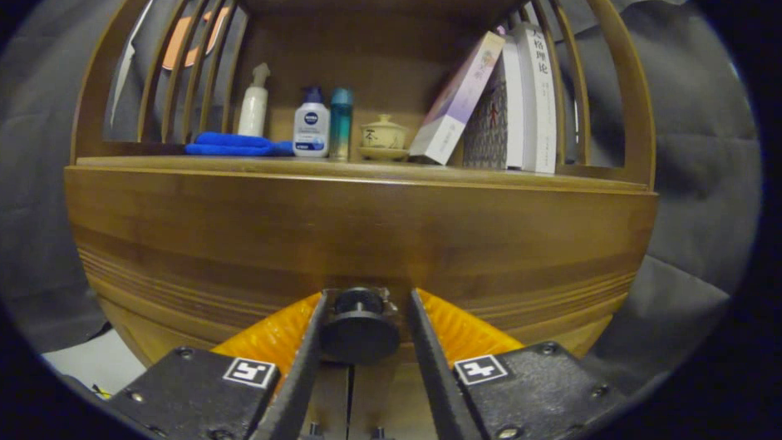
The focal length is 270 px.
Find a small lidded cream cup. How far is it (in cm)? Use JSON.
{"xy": [382, 133], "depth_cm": 38.2}
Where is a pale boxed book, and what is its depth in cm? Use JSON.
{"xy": [456, 98], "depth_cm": 29.1}
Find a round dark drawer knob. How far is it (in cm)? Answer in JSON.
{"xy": [359, 333], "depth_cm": 10.2}
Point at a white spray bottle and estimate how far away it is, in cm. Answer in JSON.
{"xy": [253, 101], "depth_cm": 40.0}
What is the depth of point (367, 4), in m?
0.407
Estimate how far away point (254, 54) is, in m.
0.432
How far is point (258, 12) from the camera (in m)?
0.409
